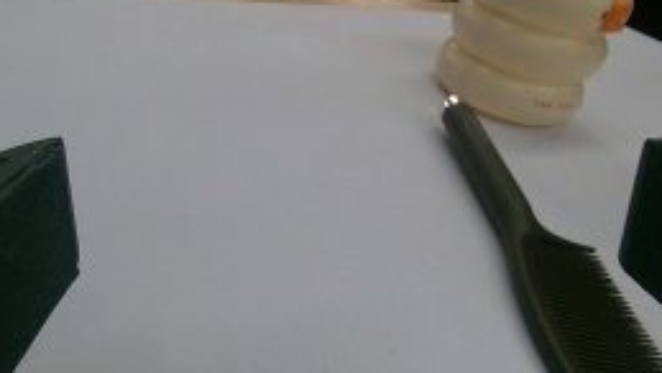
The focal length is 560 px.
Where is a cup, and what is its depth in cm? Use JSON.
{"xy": [532, 34], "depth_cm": 34.0}
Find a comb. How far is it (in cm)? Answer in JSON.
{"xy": [566, 289], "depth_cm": 22.6}
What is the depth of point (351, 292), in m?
0.209
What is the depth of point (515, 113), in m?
0.361
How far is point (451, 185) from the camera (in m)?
0.290
